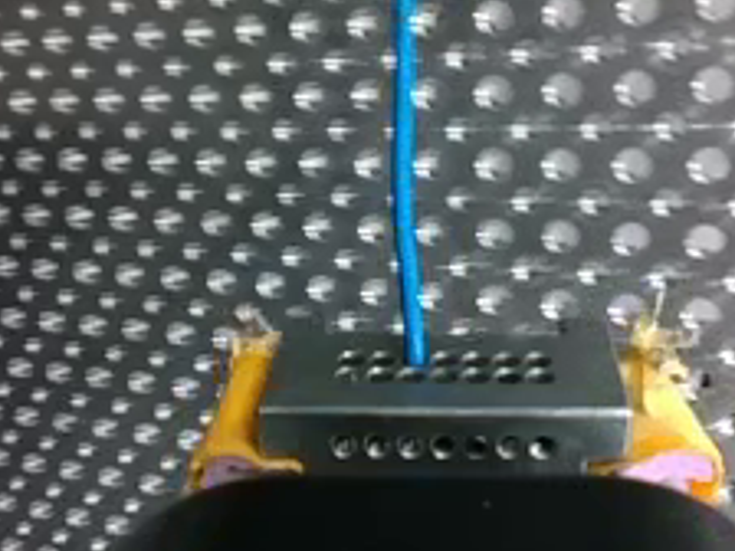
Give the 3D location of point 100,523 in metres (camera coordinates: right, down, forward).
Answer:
(-0.104, 0.097, 0.391)

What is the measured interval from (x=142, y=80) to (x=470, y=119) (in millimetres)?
118

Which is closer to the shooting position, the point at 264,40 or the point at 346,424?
the point at 346,424

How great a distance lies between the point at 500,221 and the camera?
0.28m

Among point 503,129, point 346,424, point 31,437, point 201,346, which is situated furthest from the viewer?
point 31,437

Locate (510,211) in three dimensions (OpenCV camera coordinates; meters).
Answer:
(0.041, -0.018, 0.281)

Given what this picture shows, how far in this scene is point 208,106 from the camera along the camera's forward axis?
0.33 meters

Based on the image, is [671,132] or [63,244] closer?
[671,132]

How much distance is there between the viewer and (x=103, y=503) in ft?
1.27

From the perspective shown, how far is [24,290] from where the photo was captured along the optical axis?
0.38 metres

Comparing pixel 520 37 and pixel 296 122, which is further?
pixel 296 122

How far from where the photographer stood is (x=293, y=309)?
1.069 ft

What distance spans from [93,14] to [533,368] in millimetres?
270

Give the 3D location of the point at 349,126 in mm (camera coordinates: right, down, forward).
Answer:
(-5, -45, 302)

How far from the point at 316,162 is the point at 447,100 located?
4.9 cm

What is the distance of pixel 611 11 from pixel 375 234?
0.317 feet

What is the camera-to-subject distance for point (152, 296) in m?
0.35

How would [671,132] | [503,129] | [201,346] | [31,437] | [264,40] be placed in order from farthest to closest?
1. [31,437]
2. [201,346]
3. [264,40]
4. [503,129]
5. [671,132]

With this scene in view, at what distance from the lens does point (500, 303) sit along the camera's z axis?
28.9 centimetres

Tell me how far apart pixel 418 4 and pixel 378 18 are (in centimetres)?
1.4

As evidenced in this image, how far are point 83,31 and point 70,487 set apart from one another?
173mm

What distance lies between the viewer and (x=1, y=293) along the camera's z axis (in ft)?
1.28

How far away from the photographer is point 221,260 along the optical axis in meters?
0.34
